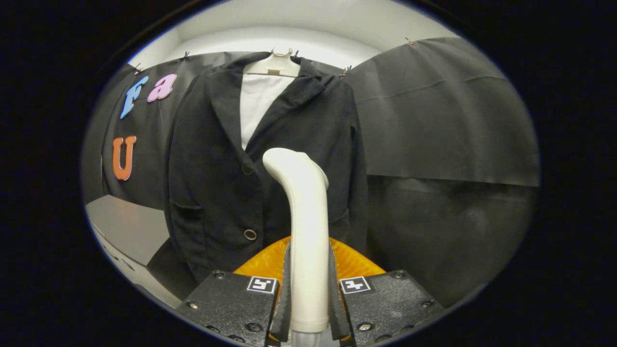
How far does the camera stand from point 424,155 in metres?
0.400

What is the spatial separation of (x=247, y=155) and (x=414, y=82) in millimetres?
641

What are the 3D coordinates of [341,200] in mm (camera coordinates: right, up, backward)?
(48, -49, -260)

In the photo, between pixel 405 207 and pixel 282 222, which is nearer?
pixel 282 222

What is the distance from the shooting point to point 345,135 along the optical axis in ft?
0.897

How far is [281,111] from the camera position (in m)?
0.224

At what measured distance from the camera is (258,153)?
22.4 centimetres

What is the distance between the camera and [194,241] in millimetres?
199

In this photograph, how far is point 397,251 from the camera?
45.6 centimetres

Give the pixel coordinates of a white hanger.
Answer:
[275,65]

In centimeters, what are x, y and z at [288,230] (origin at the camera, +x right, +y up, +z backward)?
(-4.0, -10.2, -23.6)

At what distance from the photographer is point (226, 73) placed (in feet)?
0.688

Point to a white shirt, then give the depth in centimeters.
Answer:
[258, 103], 24.1 centimeters

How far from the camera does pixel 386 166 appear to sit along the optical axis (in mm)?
540

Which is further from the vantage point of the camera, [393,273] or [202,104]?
[202,104]

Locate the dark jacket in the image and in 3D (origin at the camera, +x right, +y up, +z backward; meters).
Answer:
(217, 159), at (-0.154, 0.029, -0.214)

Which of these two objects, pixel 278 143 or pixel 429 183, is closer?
pixel 278 143

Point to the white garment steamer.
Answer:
[306,231]

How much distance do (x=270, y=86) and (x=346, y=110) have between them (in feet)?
0.534

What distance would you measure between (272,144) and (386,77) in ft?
2.187

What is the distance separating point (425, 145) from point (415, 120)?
11.2cm
